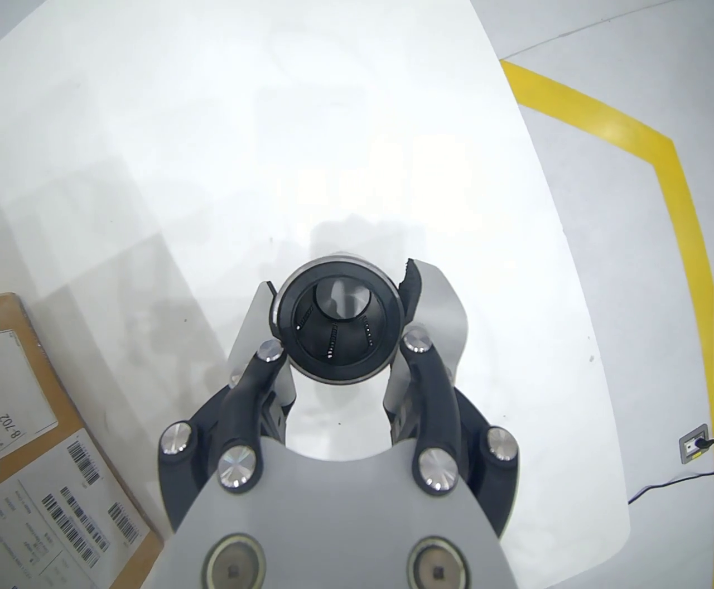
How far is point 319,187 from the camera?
0.16m

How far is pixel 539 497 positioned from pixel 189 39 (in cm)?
39.8

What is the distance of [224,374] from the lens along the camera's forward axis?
0.18 m

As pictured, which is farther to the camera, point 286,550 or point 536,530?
point 536,530

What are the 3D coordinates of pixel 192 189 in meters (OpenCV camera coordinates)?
(-0.096, -0.059, 0.164)

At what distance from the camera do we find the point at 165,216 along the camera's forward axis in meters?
0.17

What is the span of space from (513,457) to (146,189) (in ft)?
0.73

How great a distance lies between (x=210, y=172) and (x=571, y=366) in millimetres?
268

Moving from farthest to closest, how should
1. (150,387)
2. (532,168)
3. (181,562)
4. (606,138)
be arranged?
(606,138)
(150,387)
(532,168)
(181,562)

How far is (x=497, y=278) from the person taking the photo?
0.534ft

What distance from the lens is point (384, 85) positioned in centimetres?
14.9

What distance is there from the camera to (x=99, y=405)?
189 millimetres

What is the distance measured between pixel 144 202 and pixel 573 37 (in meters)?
1.11

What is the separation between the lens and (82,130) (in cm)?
16.1

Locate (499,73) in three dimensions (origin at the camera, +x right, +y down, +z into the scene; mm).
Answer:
(91, -124, 145)

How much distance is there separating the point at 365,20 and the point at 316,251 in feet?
0.46

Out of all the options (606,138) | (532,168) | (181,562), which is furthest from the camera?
(606,138)

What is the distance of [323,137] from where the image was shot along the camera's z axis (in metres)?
0.16

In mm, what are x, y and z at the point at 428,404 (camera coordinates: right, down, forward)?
(22, 32, 70)

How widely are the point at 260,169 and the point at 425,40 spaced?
0.405 ft

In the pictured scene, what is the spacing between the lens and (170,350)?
7.10 inches

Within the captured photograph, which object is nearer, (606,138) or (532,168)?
(532,168)

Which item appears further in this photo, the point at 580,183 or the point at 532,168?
the point at 580,183
